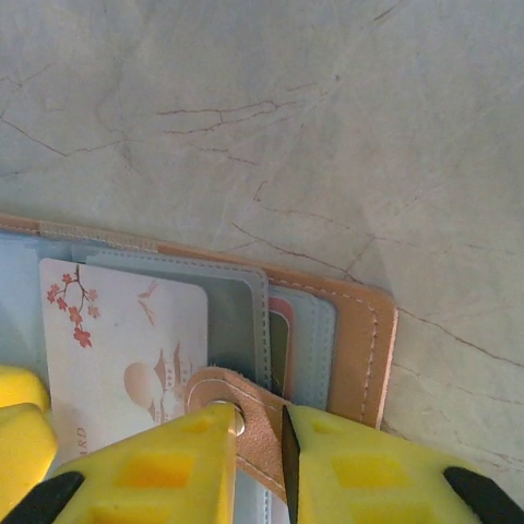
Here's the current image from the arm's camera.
Measured from the fingertips, the white card located at (x=126, y=333) is 1.6 inches away.
